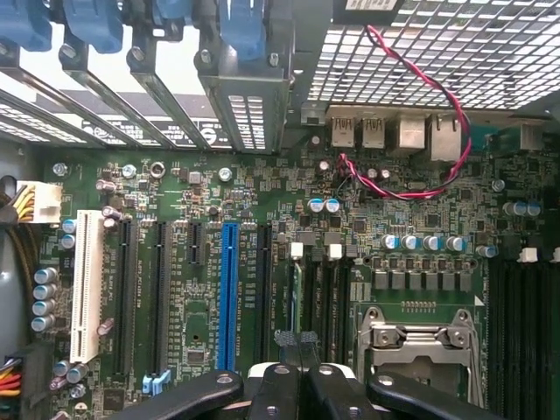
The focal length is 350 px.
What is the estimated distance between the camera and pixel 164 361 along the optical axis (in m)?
0.205

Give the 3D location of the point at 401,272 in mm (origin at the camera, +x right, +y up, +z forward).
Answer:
(75, -36, 211)

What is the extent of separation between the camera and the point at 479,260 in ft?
0.710

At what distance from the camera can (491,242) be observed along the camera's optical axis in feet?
0.711

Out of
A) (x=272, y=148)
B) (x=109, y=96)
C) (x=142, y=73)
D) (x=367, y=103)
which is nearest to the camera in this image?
(x=142, y=73)

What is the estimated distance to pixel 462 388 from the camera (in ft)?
0.690

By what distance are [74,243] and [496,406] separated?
274 mm

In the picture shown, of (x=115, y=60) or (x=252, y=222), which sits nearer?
(x=115, y=60)

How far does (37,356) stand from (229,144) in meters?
0.161

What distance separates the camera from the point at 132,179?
0.212m

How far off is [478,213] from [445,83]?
0.336 ft

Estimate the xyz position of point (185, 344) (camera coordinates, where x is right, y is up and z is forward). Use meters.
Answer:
(-0.057, -0.079, 0.209)

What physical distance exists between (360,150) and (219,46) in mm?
131

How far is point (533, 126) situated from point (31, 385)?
0.317 m

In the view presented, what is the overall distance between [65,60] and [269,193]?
0.130m

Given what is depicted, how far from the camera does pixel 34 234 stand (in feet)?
0.666

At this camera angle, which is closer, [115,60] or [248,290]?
[115,60]

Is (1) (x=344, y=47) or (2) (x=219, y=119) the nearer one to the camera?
(1) (x=344, y=47)

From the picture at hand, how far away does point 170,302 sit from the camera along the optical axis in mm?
210

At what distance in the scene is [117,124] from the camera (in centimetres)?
16.5

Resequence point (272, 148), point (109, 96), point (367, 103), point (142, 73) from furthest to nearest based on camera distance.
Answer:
point (272, 148)
point (367, 103)
point (109, 96)
point (142, 73)

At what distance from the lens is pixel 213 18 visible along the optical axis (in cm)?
9.9

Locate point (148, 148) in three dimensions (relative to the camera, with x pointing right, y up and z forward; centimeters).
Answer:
(-8.0, 4.0, 20.9)
